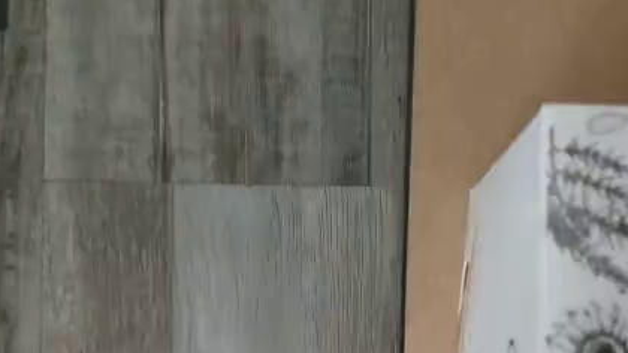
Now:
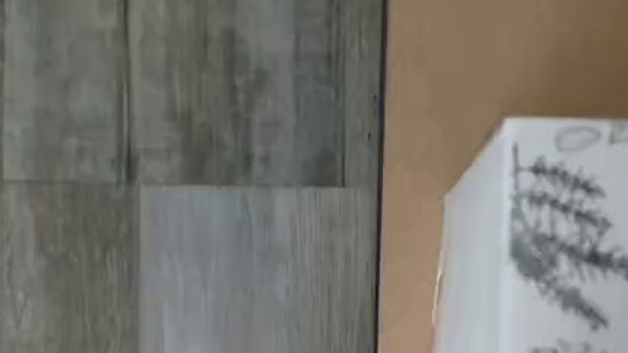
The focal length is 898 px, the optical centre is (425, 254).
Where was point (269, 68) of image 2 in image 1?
[299, 71]
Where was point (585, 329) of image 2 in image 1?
[614, 292]
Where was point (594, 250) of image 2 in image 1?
[622, 222]
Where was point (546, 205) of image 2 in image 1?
[579, 182]
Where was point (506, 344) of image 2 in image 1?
[543, 306]
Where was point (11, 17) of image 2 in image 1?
[52, 23]
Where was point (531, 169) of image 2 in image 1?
[566, 150]
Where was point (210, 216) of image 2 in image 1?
[241, 213]
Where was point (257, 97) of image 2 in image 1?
[287, 100]
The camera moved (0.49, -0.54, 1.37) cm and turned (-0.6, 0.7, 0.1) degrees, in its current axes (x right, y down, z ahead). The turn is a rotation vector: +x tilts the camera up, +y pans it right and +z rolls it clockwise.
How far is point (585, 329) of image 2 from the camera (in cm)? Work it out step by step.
Same point in image 1: (614, 292)
Lens distortion: small
With the camera's turn undone = (614, 292) rotated by (0.6, -0.7, -0.1) degrees = (603, 282)
Shift in y = 282 - 329 = -47 px
Pixels from centre = 282 - 254 = 28 px
Depth = (focal length * move down - pixels from centre * move ahead) / shift = (898 * (-0.54) - 28 * 1.37) / (-47) = (-484.92 - 38.36) / (-47) = -523.28 / (-47) = 11.1 cm
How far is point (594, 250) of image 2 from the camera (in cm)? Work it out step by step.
Same point in image 1: (622, 222)
Lens distortion: small
With the camera's turn undone = (622, 222) rotated by (0.6, -0.7, -0.1) degrees = (611, 212)
Shift in y = 212 - 250 = -38 px
Pixels from centre = 212 - 254 = -42 px
Depth = (focal length * move down - pixels from centre * move ahead) / shift = (898 * (-0.54) - (-42) * 1.37) / (-38) = (-484.92 - (-57.54)) / (-38) = -427.38 / (-38) = 11.2 cm
